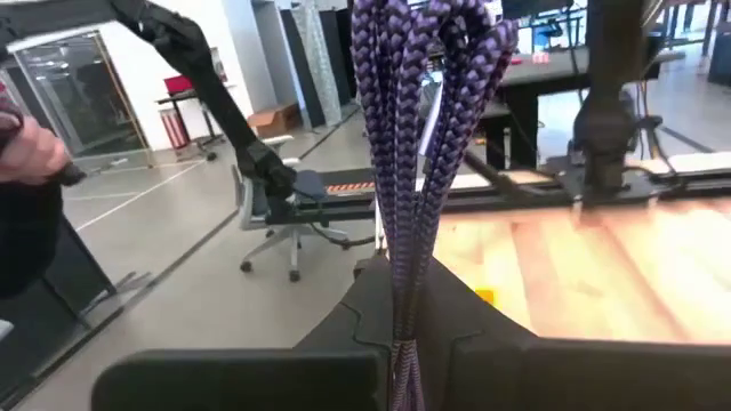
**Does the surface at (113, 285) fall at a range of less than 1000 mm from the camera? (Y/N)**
N

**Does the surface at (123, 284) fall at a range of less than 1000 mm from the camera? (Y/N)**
N

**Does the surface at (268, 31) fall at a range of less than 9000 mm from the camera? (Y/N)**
Y

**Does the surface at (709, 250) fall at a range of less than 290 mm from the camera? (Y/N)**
N

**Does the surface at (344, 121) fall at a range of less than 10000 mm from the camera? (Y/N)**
Y

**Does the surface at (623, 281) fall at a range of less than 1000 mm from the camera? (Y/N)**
Y

